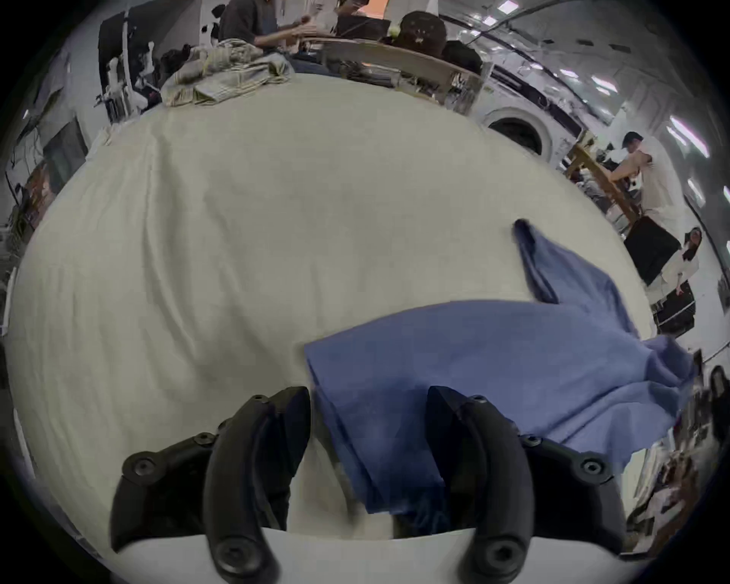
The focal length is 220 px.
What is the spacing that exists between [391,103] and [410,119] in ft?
0.35

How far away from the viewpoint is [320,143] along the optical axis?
192 millimetres

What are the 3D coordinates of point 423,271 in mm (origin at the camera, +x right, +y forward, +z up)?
(38, 137, 14)

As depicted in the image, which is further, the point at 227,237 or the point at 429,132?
the point at 429,132

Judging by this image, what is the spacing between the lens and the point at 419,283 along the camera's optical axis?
5.20 inches

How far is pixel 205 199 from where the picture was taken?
131 millimetres

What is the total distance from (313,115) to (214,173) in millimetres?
179

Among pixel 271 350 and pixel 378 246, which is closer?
pixel 271 350

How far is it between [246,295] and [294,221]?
60 millimetres

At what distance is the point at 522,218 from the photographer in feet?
0.68

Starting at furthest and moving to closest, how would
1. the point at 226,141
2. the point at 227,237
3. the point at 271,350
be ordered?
the point at 226,141, the point at 227,237, the point at 271,350

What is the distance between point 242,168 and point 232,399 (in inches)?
7.21

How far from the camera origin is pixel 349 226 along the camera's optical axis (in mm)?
143

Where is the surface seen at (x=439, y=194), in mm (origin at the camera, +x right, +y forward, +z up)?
(70, 185, 93)

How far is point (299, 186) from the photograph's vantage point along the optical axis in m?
0.15

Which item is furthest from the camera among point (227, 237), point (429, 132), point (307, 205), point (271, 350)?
point (429, 132)

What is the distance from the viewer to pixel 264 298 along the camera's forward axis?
0.357 feet

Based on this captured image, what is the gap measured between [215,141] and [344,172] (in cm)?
17.1

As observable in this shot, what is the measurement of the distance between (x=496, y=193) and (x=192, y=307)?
0.32 m

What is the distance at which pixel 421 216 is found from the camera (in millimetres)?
163

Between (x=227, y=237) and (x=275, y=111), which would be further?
(x=275, y=111)

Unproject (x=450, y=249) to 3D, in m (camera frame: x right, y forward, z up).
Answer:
(0.064, 0.152, 0.032)

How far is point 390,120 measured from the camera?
0.27m
